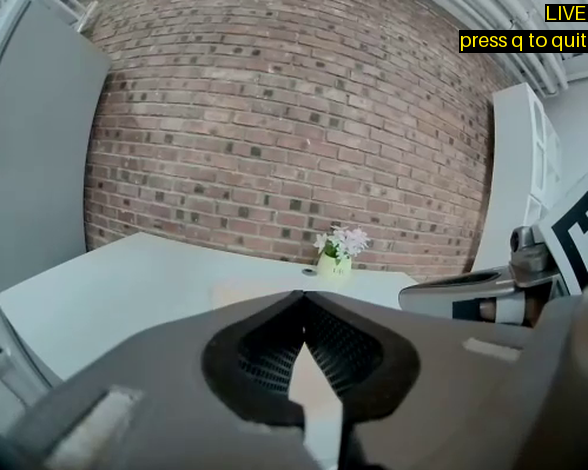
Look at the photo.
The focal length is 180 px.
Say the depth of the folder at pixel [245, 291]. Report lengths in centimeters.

47.4 cm

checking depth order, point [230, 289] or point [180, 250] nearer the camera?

point [230, 289]

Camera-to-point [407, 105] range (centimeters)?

57.5 cm

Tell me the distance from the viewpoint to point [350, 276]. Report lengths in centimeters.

67.0 cm

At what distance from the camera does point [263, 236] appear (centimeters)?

68.8 cm

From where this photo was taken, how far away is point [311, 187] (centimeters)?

65.0 cm

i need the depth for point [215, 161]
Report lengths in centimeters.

58.9 cm

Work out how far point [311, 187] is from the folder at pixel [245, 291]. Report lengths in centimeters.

42.5 cm

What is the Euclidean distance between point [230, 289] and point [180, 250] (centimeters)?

29.1 cm

